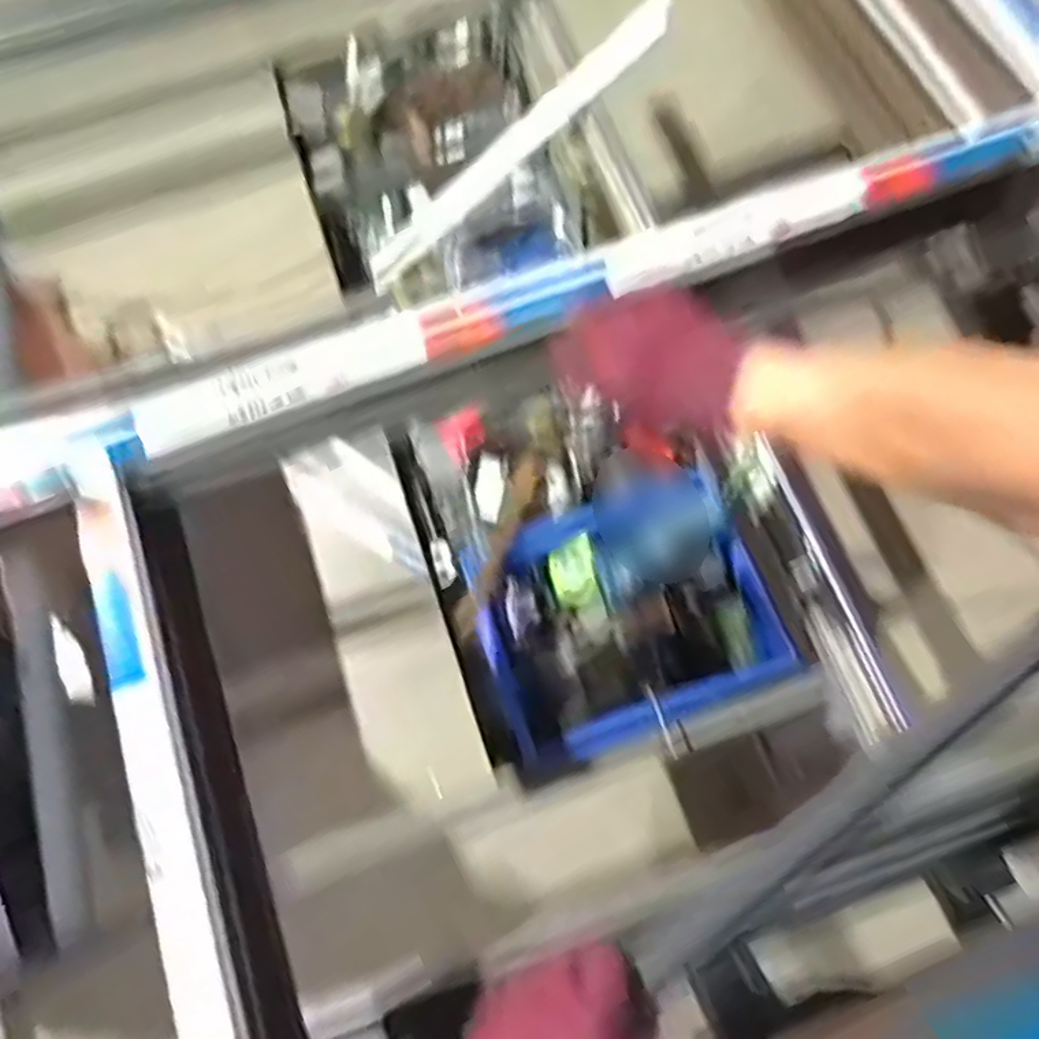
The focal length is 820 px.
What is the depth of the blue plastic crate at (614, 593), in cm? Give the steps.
Endpoints: (492, 689), (762, 574)
True span ≈ 35.9 cm
Apparent span = √((762 − 492)² + (689 − 574)²) = 293 px
Depth = focal length × true span / apparent span = 820 × 35.9 / 293 = 100.5 cm
